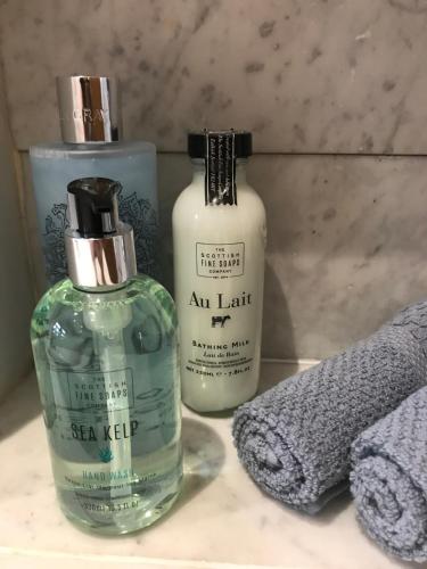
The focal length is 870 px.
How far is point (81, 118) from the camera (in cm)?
48.3
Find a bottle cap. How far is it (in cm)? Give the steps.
Pixel: (98, 236)
Opposite edges: (89, 178), (105, 286)
Size in the image = sqrt((105 - 89)^2 + (286 - 178)^2) = 109 px
Actual size: about 5.2 cm
Depth = focal length * actual size / size in the image = 870 * 5.2 / 109 = 41.5 cm
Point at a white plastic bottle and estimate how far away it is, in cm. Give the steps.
Pixel: (219, 273)
Opposite edges: (219, 132), (219, 410)
Size in the image = 410 - 132 = 278 px
Actual size: about 16.2 cm
Depth = focal length * actual size / size in the image = 870 * 16.2 / 278 = 50.7 cm
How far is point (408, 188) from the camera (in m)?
0.545
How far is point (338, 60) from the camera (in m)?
0.516
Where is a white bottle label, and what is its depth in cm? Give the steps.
Pixel: (220, 318)
Opposite edges: (220, 388), (222, 244)
Size in the image = sqrt((222 - 220)^2 + (388 - 244)^2) = 144 px
Actual size: about 8.6 cm
Depth = focal length * actual size / size in the image = 870 * 8.6 / 144 = 52.0 cm
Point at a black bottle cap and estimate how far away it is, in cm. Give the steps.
Pixel: (202, 142)
Opposite edges: (188, 143), (251, 142)
Size in the image = sqrt((251 - 188)^2 + (143 - 142)^2) = 63 px
Actual size: about 3.5 cm
Depth = focal length * actual size / size in the image = 870 * 3.5 / 63 = 48.3 cm
